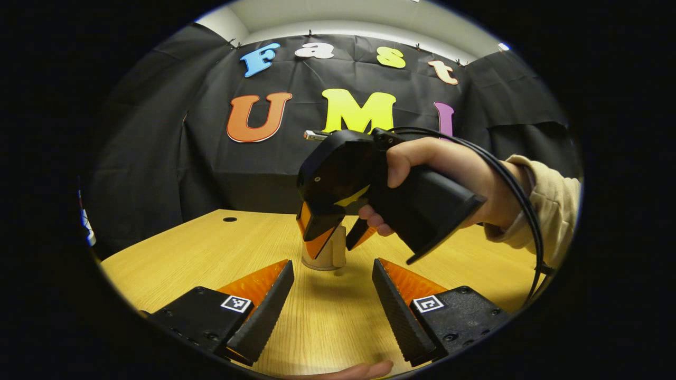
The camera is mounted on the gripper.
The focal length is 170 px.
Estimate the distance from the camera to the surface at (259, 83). 56.5 cm
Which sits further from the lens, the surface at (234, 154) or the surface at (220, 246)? the surface at (234, 154)
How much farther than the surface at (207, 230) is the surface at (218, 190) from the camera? 22.3 cm
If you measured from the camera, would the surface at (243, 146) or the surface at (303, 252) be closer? the surface at (303, 252)
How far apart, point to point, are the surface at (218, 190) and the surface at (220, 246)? 39.9 cm
